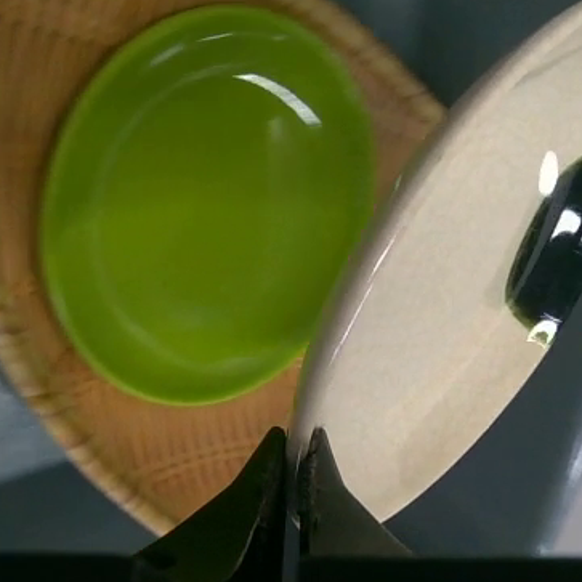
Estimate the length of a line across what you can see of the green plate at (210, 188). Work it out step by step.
Actual size ≈ 14.9 cm
Opposite edges: (114, 382), (289, 22)
Size in pixels = √((289 - 114)² + (382 - 22)²) = 400 px
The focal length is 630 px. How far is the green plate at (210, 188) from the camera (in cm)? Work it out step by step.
Depth = focal length × actual size / size in pixels = 630 × 14.9 / 400 = 23.5 cm
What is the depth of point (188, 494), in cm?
26.0
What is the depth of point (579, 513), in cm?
68.9
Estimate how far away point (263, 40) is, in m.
0.23
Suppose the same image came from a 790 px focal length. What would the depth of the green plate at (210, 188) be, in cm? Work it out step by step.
Depth = focal length × actual size / size in pixels = 790 × 14.9 / 400 = 29.4 cm
